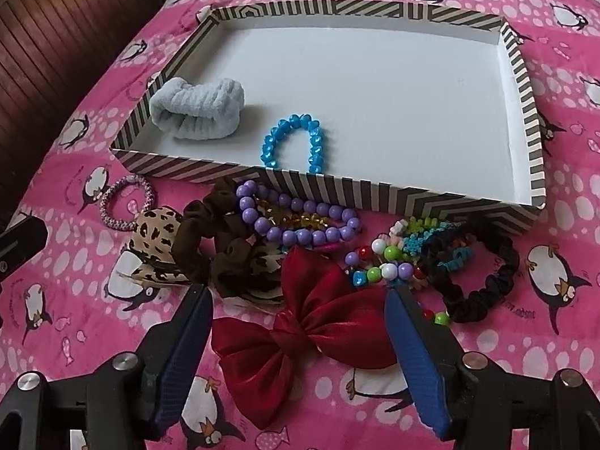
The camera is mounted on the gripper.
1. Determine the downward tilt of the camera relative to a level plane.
61 deg
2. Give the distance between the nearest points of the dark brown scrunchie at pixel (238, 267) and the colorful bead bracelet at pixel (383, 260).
1.6 in
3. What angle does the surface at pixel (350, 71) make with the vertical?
90 deg
